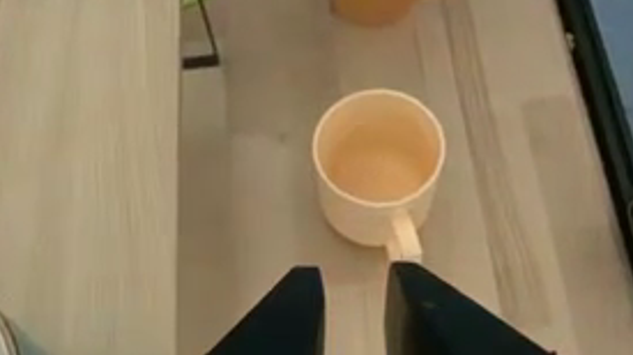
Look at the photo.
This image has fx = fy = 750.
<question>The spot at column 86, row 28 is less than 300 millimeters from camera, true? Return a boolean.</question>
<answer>false</answer>
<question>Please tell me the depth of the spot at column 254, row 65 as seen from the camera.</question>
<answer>634 millimeters</answer>
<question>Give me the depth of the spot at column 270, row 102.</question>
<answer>616 millimeters</answer>
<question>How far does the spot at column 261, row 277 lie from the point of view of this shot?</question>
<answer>548 millimeters</answer>
